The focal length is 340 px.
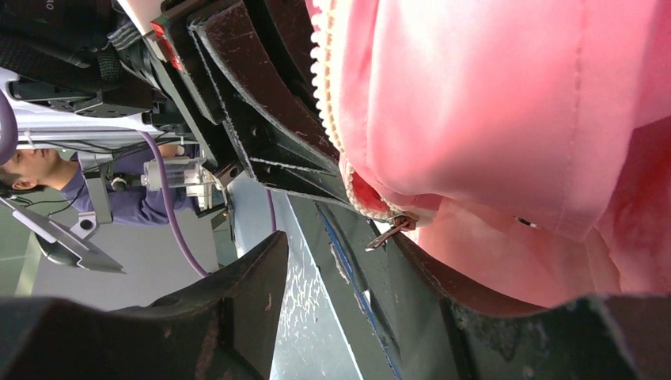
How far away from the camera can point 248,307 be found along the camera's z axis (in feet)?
0.28

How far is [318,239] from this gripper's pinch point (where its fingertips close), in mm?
216

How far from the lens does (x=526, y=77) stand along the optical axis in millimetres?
64

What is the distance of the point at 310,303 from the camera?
1.327ft

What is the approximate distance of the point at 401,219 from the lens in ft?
0.48

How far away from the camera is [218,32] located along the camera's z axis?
128mm

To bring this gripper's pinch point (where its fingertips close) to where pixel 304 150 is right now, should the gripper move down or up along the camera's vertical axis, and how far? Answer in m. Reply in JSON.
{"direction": "up", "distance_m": 0.040}

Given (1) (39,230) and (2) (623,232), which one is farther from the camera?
(1) (39,230)

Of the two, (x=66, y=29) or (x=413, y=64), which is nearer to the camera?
(x=413, y=64)

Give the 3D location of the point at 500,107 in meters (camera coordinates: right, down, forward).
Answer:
(0.033, -0.018, 0.069)

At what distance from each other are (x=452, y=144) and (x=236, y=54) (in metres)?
0.10

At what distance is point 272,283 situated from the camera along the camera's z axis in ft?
0.37

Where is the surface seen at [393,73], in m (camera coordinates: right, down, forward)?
(0.012, -0.027, 0.077)

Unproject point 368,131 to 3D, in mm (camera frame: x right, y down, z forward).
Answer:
(8, -16, 89)

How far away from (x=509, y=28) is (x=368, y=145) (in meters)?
0.04

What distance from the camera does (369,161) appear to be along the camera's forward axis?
3.76 inches

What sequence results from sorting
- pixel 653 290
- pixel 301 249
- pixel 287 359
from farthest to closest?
pixel 287 359 → pixel 301 249 → pixel 653 290

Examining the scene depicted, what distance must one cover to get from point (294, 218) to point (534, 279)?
12.46 inches

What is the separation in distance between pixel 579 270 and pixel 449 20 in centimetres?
11.2

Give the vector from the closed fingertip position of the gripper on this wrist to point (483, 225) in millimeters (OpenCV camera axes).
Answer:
(68, -4, 10)

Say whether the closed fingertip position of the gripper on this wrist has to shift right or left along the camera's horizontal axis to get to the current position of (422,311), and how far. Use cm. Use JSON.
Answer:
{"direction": "right", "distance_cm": 2.2}

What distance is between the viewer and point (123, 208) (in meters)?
1.27

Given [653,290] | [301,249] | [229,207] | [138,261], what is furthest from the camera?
[138,261]

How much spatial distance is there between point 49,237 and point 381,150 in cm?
71.9

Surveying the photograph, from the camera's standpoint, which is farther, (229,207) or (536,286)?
(229,207)

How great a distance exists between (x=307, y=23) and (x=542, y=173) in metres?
0.12

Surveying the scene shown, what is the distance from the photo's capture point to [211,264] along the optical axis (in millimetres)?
2521
